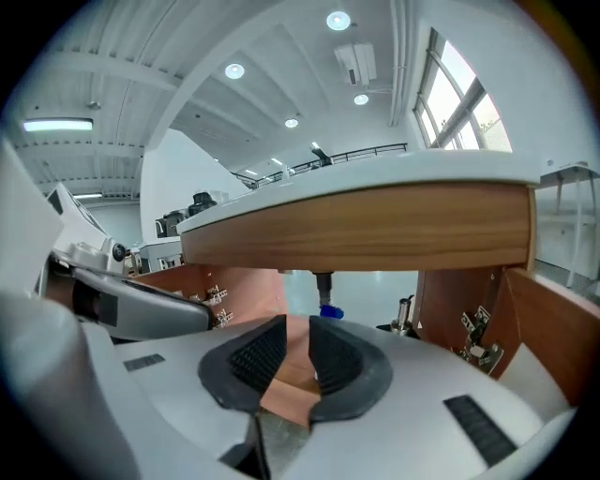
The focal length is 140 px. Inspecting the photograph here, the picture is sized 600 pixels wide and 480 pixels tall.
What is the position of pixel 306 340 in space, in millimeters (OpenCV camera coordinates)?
(20, 253, 343)

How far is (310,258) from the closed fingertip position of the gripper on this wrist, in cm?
5.6

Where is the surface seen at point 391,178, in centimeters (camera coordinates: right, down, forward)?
(7.2, -5.3, 9.2)

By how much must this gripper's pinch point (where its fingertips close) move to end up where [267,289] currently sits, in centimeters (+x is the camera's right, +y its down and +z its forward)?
(-11.7, 11.4, 44.0)

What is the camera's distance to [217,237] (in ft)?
0.667

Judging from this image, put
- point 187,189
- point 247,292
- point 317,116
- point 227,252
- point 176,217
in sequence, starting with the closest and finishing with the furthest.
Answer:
point 227,252
point 247,292
point 176,217
point 187,189
point 317,116

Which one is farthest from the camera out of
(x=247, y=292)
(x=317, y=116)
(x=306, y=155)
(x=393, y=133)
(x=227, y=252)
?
(x=306, y=155)

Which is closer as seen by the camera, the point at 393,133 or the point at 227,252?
the point at 227,252

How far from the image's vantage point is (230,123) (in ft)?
16.113

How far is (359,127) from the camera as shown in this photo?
15.902ft

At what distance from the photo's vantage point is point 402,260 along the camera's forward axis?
102 millimetres

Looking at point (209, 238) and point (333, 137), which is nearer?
point (209, 238)

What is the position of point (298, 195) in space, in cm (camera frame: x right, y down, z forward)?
(0.0, -4.9, 13.1)

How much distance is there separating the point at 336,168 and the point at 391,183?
0.047 meters

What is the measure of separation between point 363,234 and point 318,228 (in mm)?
41

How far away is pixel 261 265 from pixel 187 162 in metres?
4.535

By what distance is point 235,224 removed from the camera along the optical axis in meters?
0.179

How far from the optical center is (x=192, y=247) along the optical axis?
25.4 centimetres

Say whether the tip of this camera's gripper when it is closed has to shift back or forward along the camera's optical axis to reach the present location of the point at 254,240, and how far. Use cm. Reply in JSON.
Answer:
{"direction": "forward", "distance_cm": 6.2}

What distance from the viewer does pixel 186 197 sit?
2850mm

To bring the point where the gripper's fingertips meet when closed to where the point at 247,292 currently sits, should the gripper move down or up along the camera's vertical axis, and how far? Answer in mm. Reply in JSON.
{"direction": "down", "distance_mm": 98}

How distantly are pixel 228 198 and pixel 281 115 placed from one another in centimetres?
481.7

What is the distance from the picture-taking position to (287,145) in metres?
6.636

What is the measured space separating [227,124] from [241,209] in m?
8.036

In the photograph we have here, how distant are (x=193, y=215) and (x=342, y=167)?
7.920 feet

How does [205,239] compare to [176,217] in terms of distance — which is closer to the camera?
[205,239]

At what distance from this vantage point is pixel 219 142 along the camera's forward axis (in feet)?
19.083
